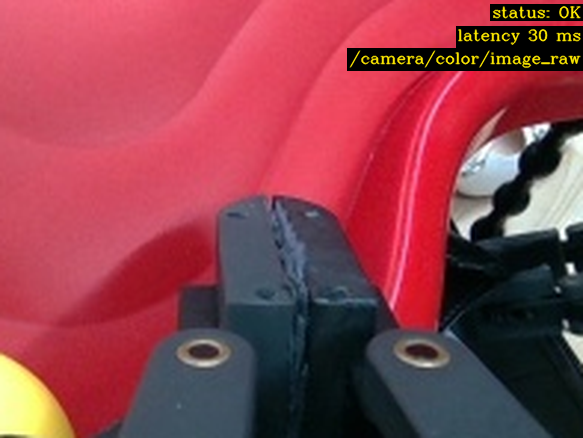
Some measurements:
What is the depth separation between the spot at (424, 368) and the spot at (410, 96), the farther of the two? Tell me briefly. by 87 millimeters
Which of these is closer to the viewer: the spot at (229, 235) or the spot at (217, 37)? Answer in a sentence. The spot at (229, 235) is closer.
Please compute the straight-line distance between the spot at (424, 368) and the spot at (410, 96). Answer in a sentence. My estimate is 99 millimeters.
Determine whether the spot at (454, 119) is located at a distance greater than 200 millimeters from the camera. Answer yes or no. No.
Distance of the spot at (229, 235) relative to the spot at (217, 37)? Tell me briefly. Around 64 millimeters.
